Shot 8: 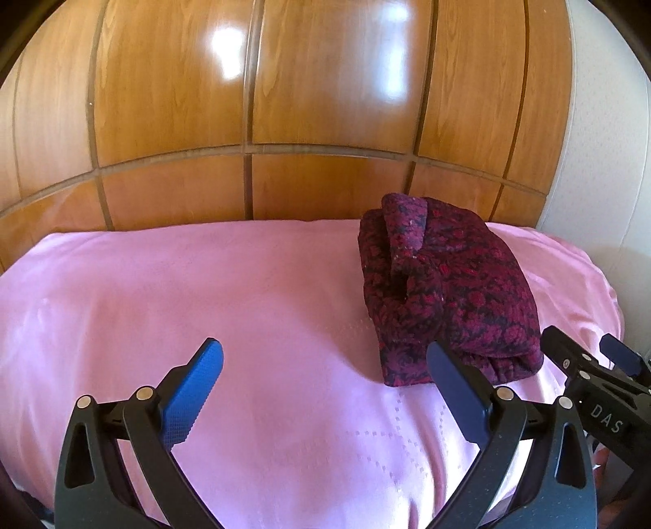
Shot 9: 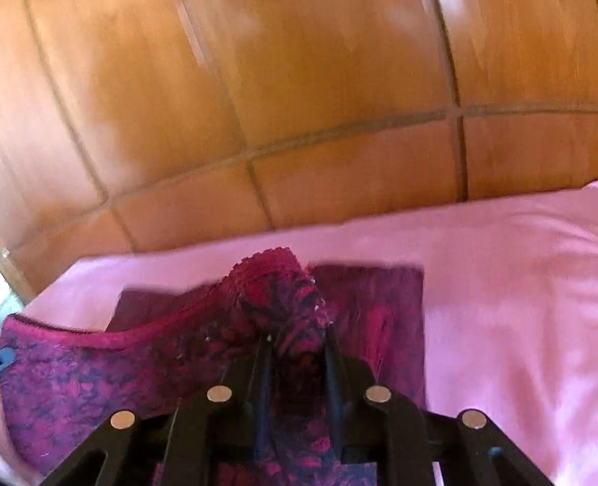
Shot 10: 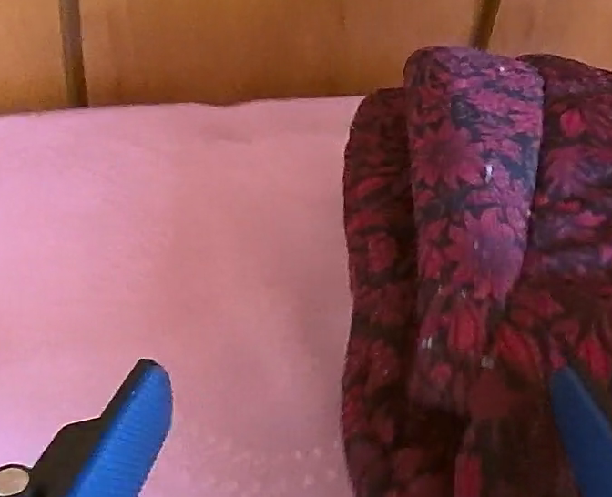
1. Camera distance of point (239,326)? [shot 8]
about 270mm
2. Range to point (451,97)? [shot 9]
about 447mm
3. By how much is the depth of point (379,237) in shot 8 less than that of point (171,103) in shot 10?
179mm
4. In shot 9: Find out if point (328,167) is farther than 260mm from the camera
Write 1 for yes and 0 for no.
1
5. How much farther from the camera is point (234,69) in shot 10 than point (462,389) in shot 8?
386mm
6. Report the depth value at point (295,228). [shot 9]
about 647mm
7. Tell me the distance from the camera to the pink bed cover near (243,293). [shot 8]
about 315mm
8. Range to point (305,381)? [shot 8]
about 225mm
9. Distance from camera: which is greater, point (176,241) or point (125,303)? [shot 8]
point (176,241)
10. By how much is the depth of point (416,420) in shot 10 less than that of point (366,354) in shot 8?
117mm
